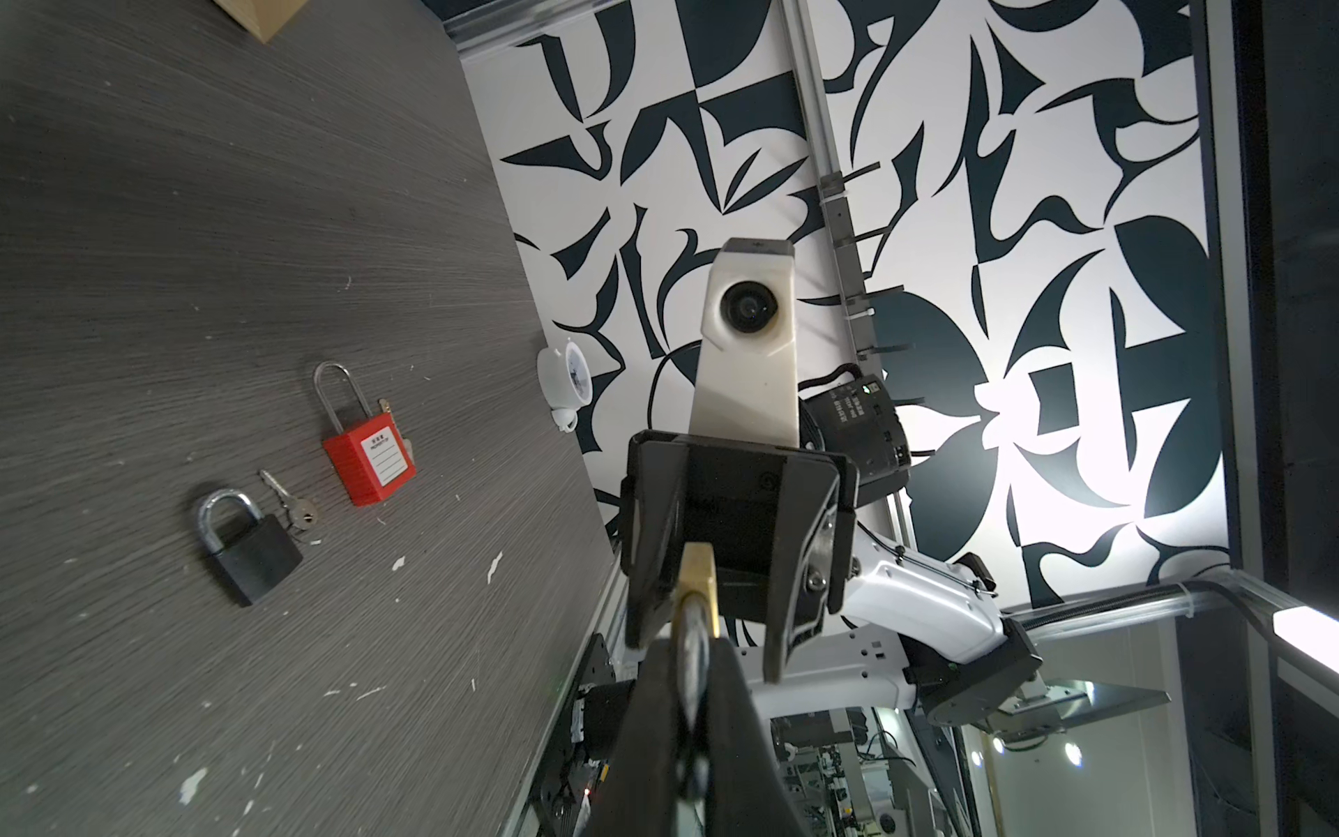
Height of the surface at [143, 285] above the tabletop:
0.0 centimeters
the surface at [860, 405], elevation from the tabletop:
31.9 centimeters
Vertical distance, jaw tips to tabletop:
23.3 centimeters
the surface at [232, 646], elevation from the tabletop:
0.0 centimeters
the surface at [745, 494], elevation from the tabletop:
24.9 centimeters
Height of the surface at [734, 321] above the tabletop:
26.1 centimeters
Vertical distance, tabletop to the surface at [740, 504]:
24.5 centimeters
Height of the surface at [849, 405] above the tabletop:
31.3 centimeters
